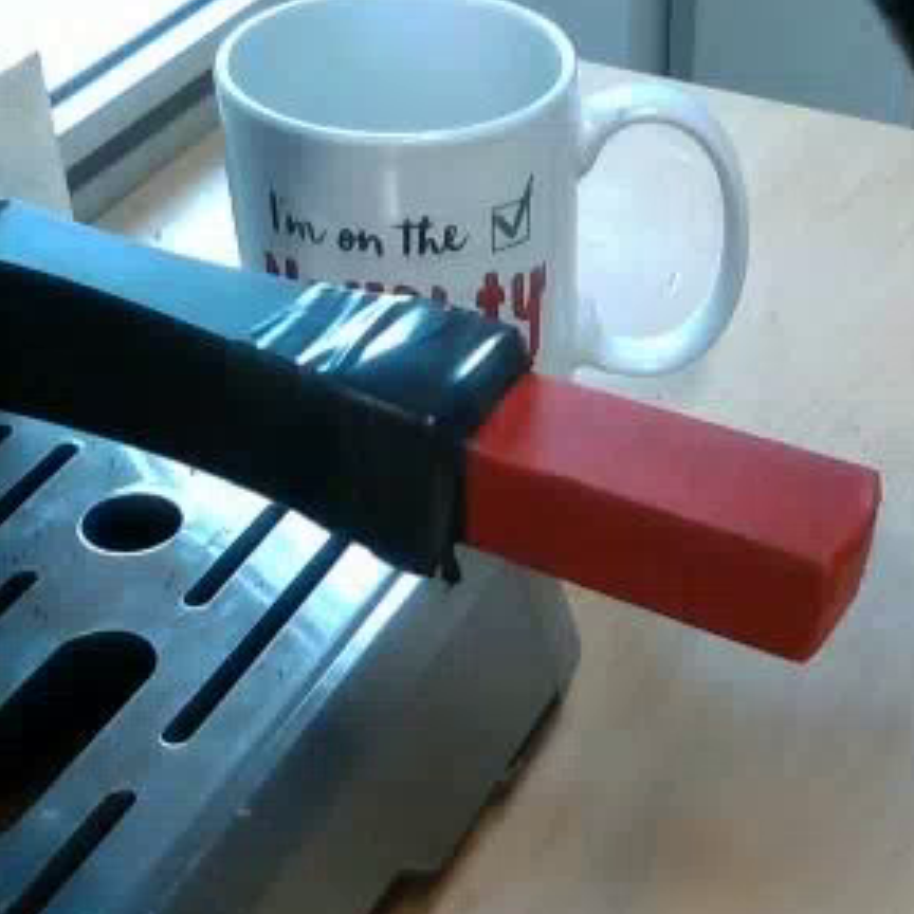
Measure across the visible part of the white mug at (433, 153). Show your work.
Actual size ~ 13.2 cm
Opposite edges: (217, 77), (744, 263)
Size in pixels = sqrt((744 - 217)**2 + (263 - 77)**2) = 559 px
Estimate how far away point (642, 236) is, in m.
0.573
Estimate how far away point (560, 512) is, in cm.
22.1
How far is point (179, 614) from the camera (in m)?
0.347
